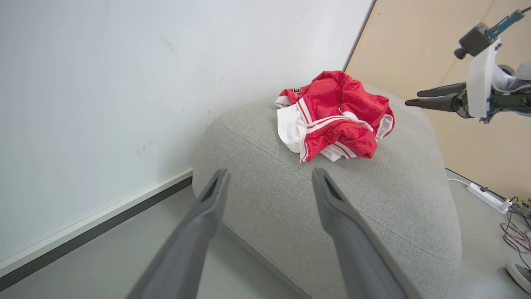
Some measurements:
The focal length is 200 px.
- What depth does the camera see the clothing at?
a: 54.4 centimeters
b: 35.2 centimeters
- b
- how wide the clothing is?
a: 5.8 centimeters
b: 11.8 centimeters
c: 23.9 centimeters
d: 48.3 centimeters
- c
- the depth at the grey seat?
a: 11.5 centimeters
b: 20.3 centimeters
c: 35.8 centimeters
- c
